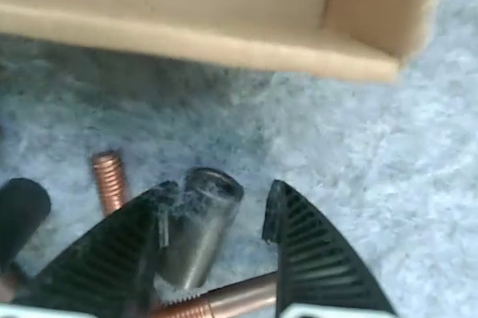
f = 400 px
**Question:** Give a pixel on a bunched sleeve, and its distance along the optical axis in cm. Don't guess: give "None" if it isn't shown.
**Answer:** None

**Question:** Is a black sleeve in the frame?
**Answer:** yes

